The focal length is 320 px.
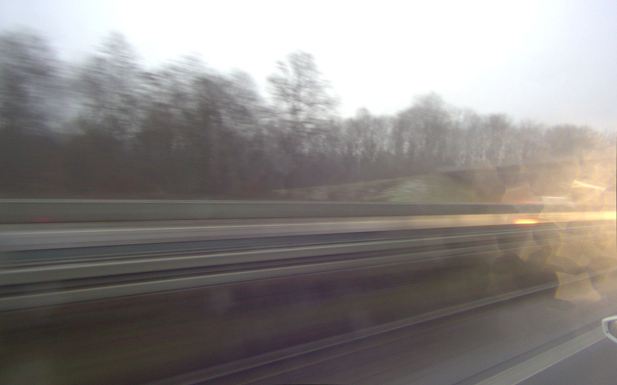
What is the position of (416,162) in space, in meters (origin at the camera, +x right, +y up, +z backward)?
(13.84, 4.14, -41.53)

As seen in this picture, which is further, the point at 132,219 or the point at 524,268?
the point at 524,268

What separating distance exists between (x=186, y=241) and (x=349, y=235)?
250 cm

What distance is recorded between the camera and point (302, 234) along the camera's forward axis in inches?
168

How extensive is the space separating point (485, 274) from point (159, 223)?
5.00m

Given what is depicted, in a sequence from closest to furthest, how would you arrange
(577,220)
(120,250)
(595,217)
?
(120,250) → (577,220) → (595,217)

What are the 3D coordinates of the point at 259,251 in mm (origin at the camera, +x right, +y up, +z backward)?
(-569, -598, -3491)

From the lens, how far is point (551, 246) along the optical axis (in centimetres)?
798

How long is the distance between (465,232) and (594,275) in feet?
8.31

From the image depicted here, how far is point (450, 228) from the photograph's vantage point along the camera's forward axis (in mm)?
6532

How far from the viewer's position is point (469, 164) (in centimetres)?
4618

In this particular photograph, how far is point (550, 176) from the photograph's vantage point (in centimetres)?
3912

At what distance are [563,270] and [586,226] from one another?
3.62m

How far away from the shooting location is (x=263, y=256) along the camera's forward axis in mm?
3523

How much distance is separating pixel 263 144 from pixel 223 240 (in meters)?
45.6

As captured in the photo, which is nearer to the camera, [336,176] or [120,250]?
[120,250]

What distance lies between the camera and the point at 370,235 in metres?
4.94

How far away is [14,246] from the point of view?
2.84 m

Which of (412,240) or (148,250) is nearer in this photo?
(148,250)

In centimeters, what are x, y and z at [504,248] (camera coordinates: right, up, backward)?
(414, -112, -678)

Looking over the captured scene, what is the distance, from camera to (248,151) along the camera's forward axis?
48575mm

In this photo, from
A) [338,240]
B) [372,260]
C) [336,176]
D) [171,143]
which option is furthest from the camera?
[336,176]

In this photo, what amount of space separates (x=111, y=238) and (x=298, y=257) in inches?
76.3
